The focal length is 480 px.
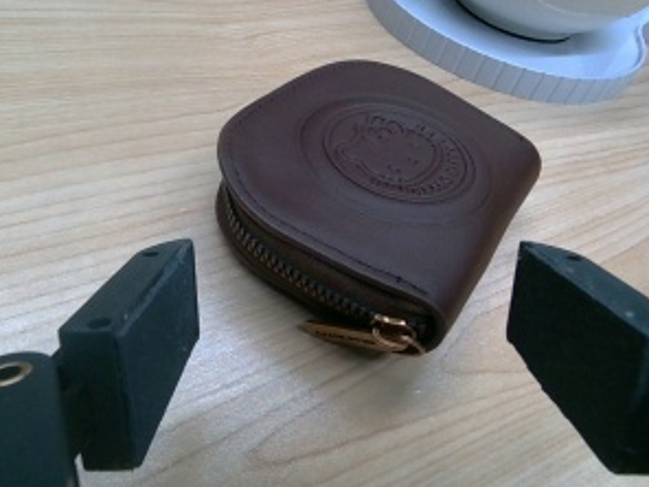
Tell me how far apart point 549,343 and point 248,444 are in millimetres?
72

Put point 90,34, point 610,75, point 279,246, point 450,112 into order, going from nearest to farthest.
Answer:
point 279,246 < point 450,112 < point 90,34 < point 610,75

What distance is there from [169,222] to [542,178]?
0.513 feet

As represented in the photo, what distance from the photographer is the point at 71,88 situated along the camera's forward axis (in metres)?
0.181

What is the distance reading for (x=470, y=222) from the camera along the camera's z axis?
5.42 inches

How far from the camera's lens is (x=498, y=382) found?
142 millimetres

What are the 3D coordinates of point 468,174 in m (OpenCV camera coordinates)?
(0.045, -0.022, 0.152)

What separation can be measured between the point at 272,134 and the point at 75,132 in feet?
0.257

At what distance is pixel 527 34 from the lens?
259 millimetres

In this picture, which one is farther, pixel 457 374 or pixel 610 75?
pixel 610 75

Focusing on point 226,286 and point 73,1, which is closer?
point 226,286

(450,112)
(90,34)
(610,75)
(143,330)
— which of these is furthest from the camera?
(610,75)

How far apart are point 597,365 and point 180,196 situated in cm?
12.9

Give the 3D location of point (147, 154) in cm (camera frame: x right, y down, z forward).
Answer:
(-6.3, -3.2, 16.8)

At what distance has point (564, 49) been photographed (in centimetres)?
26.6

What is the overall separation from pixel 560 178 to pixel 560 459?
125mm

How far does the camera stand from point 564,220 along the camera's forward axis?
0.194 m

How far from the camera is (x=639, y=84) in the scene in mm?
287

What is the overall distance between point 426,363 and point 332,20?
0.198m

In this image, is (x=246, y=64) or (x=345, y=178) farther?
(x=246, y=64)

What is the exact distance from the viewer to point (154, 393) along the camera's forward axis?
0.245 feet

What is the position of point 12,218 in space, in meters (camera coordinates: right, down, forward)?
(-0.094, -0.008, 0.140)

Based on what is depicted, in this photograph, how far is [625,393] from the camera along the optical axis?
0.231 feet
